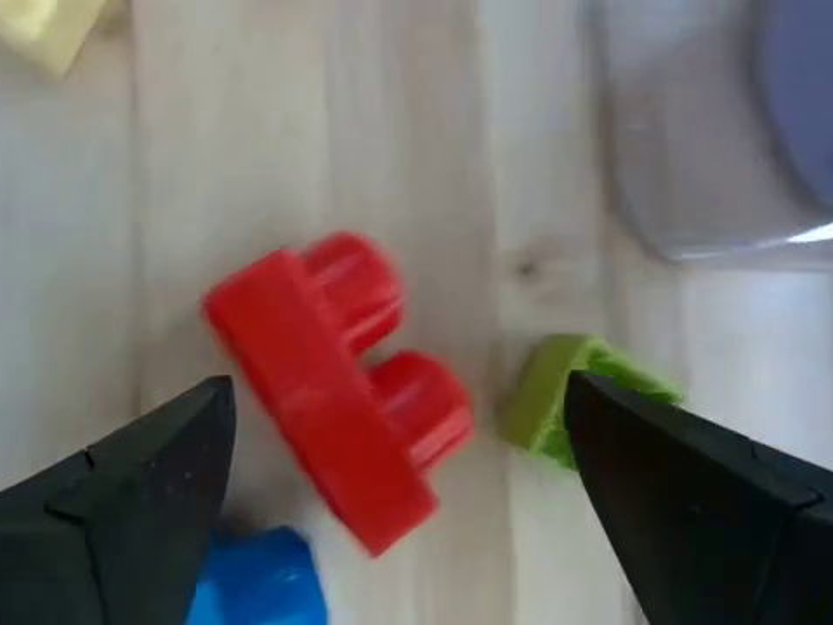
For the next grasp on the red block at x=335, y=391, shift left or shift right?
Left.
